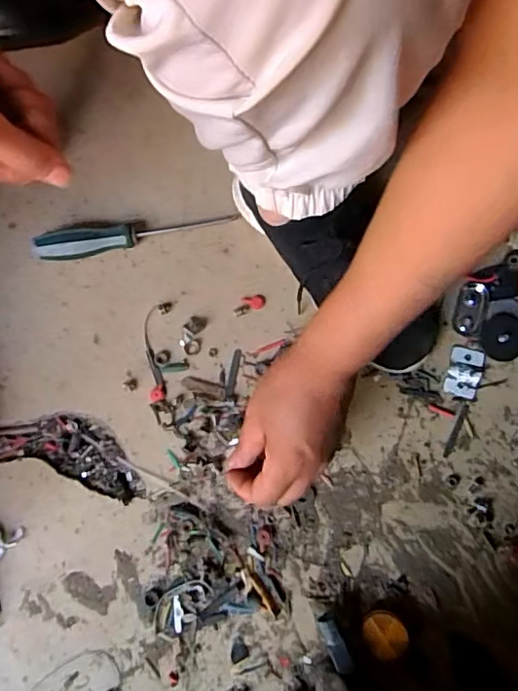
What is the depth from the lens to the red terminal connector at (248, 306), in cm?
51.4
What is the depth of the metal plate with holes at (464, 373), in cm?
49.1
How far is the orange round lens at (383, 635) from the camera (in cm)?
43.4
